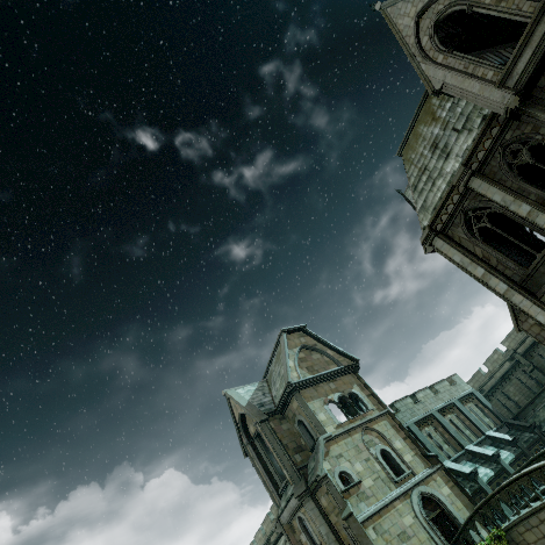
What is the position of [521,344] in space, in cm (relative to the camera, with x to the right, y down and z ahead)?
(2338, 683, 3279)

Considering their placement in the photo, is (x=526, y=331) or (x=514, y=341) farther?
(x=514, y=341)

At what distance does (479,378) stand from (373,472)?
2251 cm

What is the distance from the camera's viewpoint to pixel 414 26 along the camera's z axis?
1926 cm

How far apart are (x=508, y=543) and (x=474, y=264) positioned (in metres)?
12.4

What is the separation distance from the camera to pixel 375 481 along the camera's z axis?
773 inches

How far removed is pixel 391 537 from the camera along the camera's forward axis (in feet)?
55.9

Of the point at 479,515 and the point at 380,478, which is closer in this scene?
the point at 479,515

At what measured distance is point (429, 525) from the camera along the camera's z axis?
705 inches

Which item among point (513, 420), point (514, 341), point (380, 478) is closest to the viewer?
point (380, 478)

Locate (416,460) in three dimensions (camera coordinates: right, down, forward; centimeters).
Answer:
(899, 1172, 2149)

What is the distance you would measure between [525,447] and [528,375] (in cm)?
904

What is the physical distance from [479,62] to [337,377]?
771 inches

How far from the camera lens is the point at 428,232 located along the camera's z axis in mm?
19297

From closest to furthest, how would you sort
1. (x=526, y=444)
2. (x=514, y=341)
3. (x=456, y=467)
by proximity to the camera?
(x=456, y=467) → (x=526, y=444) → (x=514, y=341)

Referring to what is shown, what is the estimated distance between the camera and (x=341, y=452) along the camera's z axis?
67.9 ft

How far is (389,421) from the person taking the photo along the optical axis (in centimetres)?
2364

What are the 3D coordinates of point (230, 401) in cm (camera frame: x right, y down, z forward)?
(-301, 977, 2729)

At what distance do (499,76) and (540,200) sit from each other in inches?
221

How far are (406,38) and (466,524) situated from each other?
2430cm

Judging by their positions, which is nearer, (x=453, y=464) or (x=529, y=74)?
(x=529, y=74)

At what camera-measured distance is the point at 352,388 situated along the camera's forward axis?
25.3m

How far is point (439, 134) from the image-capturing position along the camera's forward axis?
20.8 meters
